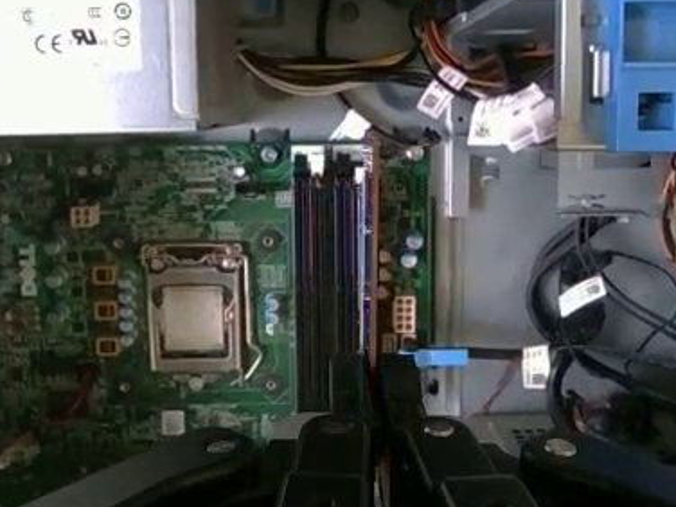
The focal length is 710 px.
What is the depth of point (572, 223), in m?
0.37
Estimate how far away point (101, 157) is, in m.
0.35
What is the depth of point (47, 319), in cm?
35.1
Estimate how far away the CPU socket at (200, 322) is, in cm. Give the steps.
Actual size ≈ 6.6 cm
Endpoints: (193, 244), (206, 373)
Size in the image = √((206 − 193)² + (373 − 244)²) = 130 px
Distance = focal length × actual size ÷ size in the image = 710 × 6.6 ÷ 130 = 36.0 cm
